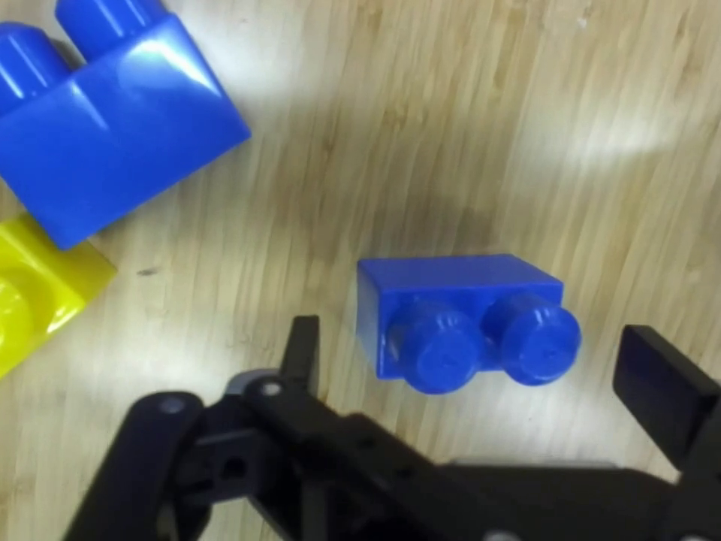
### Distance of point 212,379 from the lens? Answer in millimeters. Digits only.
208

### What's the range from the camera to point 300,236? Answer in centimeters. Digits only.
19.9

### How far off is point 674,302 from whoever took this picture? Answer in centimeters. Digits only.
23.5

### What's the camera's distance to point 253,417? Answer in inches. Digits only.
4.3

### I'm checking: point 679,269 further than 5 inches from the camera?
yes

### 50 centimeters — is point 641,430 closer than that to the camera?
yes

